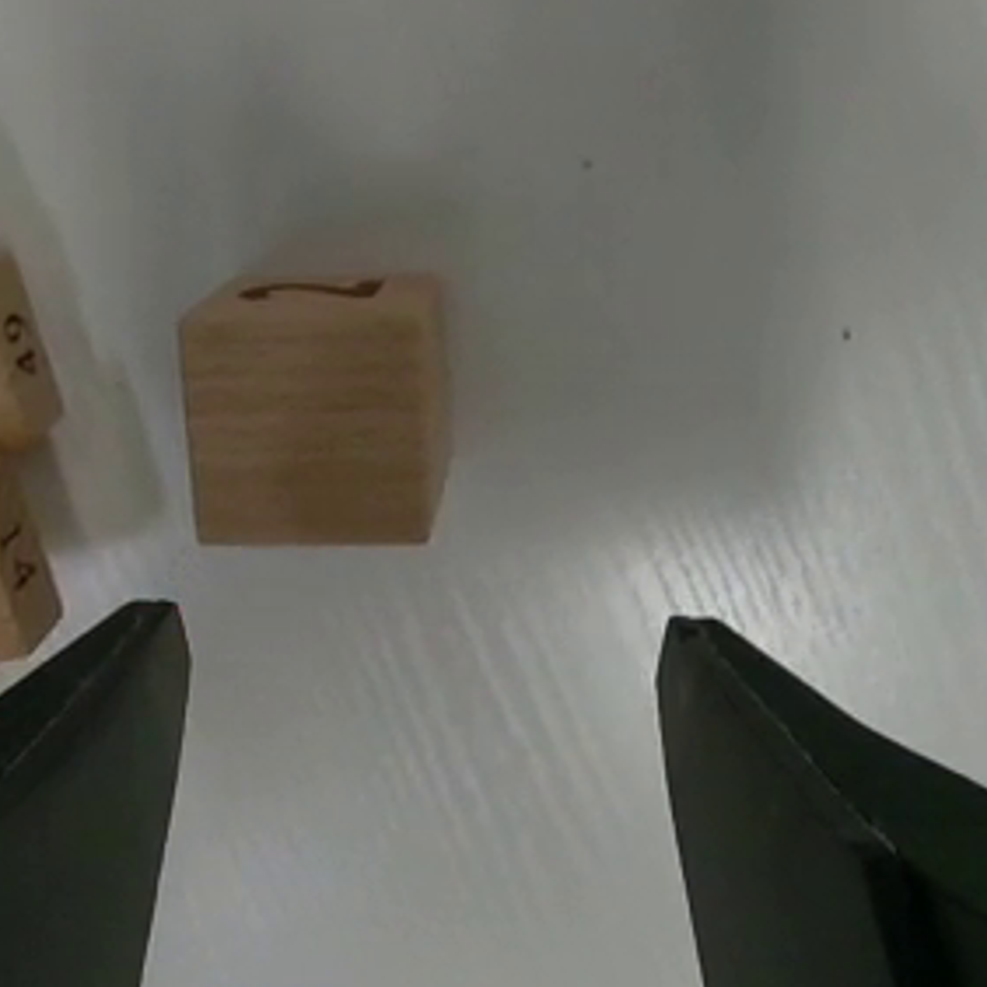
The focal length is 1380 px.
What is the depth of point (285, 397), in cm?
16.8
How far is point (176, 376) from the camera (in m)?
0.199
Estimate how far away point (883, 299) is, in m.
0.186
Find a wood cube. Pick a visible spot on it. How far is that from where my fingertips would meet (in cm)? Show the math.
Where the fingertips would meet: pixel (408, 654), depth ≈ 14.9 cm
Wood cube: pixel (313, 376), depth ≈ 16.7 cm
Ahead = object depth − fingertip depth = 16.7 − 14.9 = 1.8 cm
Right of the fingertips ≈ -1.2 cm
Down from the fingertips ≈ -3.1 cm
Distance = √(ahead² + right² + down²) = √(1.8² + (-1.2)² + (-3.1)²) = 3.8 cm
